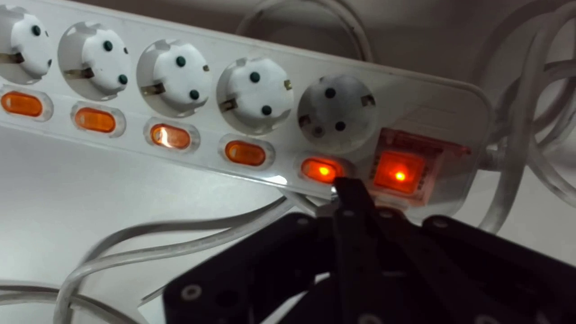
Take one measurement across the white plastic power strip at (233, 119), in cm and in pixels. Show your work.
Actual size ≈ 7.3 cm
Opposite edges: (222, 173), (251, 39)
Size in pixels = √((251 − 222)² + (173 − 39)²) = 137 px
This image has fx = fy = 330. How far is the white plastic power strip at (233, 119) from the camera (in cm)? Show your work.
Depth = focal length × actual size ÷ size in pixels = 330 × 7.3 ÷ 137 = 17.6 cm
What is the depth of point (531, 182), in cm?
22.6
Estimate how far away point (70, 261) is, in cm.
25.7
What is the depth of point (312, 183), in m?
0.181
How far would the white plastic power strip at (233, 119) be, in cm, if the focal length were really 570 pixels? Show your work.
Depth = focal length × actual size ÷ size in pixels = 570 × 7.3 ÷ 137 = 30.4 cm
